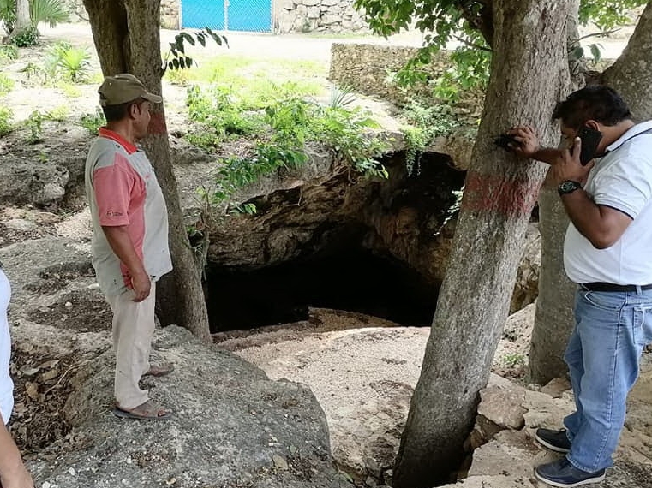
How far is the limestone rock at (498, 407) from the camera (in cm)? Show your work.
Edges: (476, 410), (527, 410)
Actual span: about 28.6 cm
Span in pixels = 527 - 476 = 51 px
Focal length: about 600 px
Depth = focal length * actual span / span in pixels = 600 * 28.6 / 51 = 336.5 cm
